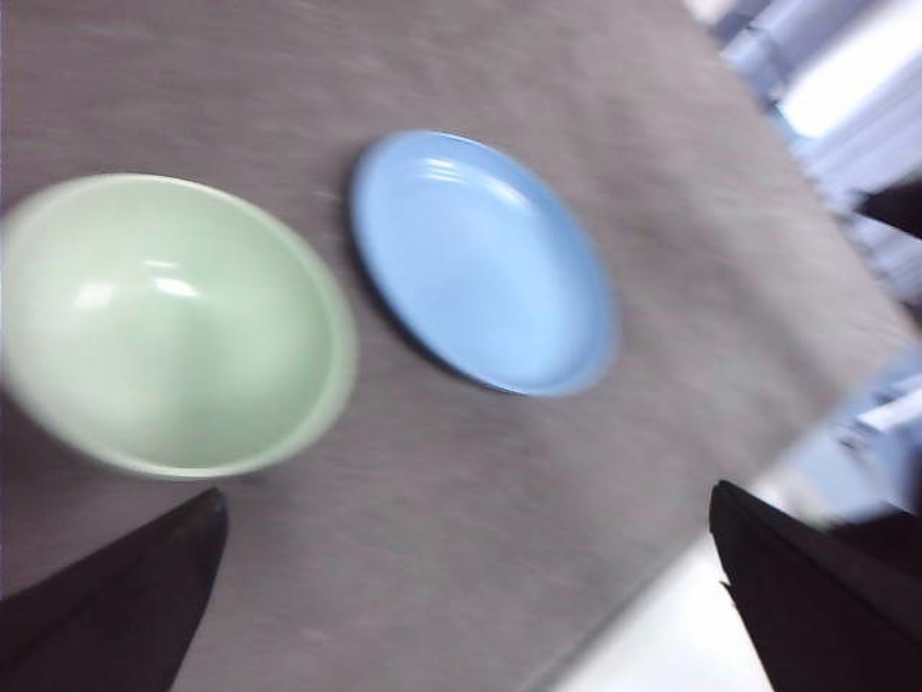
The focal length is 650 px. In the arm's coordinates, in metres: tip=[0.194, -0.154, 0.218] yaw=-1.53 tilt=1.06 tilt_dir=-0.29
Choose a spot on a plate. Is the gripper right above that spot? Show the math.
Plate: at (483, 260)
Going straight down, the gripper lands at: (229, 670)
Error right in the picture ≈ 0.117 m
Error up in the picture ≈ 0.267 m
Picture right, in the arm's axes = (cos(yaw), sin(yaw)) = (cos(-1.53), sin(-1.53)) = (0.041, -0.999)
Picture up, in the arm's axes = (-sin(yaw), cos(yaw)) = (0.999, 0.041)
Move = error right * picture right + error up * picture up = 0.117 * (0.041, -0.999) + 0.267 * (0.999, 0.041) = (0.272, -0.106) m
New position = tip + move = (0.194, -0.154) + (0.272, -0.106) = (0.466, -0.260) m
Length of the move = sqrt(0.272^2 + (-0.106)^2) = 0.292 m
Lined up (within 0.02 m)? 0.292 >= 0.02, so no
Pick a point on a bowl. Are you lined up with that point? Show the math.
Bowl: at (166, 325)
Going straight down, the gripper lands at: (229, 670)
Error right in the picture ≈ -0.062 m
Error up in the picture ≈ 0.144 m
Picture right, in the arm's axes = (cos(yaw), sin(yaw)) = (cos(-1.53), sin(-1.53)) = (0.041, -0.999)
Picture up, in the arm's axes = (-sin(yaw), cos(yaw)) = (0.999, 0.041)
Move = error right * picture right + error up * picture up = -0.062 * (0.041, -0.999) + 0.144 * (0.999, 0.041) = (0.141, 0.068) m
New position = tip + move = (0.194, -0.154) + (0.141, 0.068) = (0.335, -0.086) m
Length of the move = sqrt(0.141^2 + 0.068^2) = 0.157 m
Lined up (within 0.02 m)? 0.157 >= 0.02, so no
